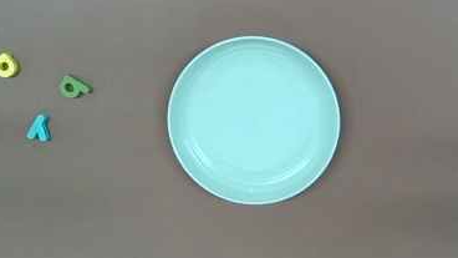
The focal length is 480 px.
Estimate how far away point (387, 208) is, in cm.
59.9
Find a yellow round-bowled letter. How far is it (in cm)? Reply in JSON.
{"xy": [4, 65], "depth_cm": 56.6}
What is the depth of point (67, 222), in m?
0.609
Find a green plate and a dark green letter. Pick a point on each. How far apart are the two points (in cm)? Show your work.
Green plate: at (253, 120), depth: about 57.5 cm
Dark green letter: at (75, 85), depth: about 56.7 cm
Difference in the image plane: about 21.4 cm
Depth difference = 57.5 - 56.7 = 0.8 cm
Distance = sqrt(difference in the image plane^2 + depth difference^2) = sqrt(21.4^2 + 0.8^2) = 21.4 cm
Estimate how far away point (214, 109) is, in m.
0.572
